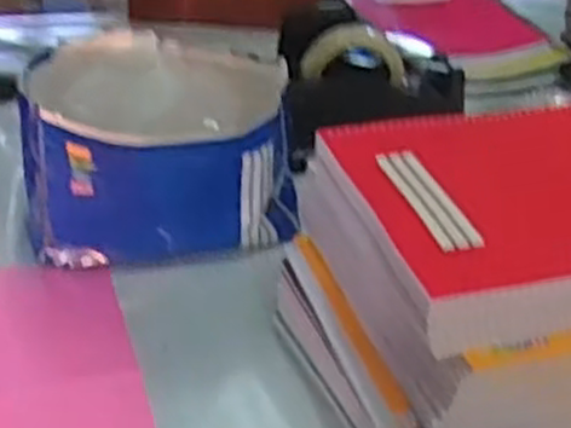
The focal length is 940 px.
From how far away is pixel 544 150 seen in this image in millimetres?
639

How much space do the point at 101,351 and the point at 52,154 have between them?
0.478 feet

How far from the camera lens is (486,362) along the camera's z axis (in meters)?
0.505

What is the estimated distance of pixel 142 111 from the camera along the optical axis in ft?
2.805

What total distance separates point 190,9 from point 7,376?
24.09 inches

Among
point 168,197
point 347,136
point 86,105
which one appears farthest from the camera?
point 86,105

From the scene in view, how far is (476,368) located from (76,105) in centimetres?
45.9

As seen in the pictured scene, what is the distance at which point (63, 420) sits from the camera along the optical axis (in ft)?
2.027

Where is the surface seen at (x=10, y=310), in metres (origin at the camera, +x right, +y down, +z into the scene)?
(-0.198, 0.069, 0.686)

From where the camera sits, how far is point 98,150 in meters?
0.674

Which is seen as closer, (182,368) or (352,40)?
(182,368)

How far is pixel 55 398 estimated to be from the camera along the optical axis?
24.81 inches

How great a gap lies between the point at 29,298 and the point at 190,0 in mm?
542

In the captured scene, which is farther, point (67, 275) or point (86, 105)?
point (86, 105)

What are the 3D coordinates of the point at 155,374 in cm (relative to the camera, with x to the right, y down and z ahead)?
(-9.0, 11.2, 65.7)

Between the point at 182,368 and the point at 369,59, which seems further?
the point at 369,59

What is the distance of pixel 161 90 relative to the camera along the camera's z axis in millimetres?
862

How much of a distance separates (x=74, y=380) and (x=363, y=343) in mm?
201

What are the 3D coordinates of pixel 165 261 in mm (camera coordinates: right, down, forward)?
(-94, 37, 736)

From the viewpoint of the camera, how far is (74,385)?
2.097 ft

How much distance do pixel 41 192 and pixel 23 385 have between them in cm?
14.9

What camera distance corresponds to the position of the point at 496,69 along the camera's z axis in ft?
3.284

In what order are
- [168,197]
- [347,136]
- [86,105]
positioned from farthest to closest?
[86,105] > [168,197] > [347,136]
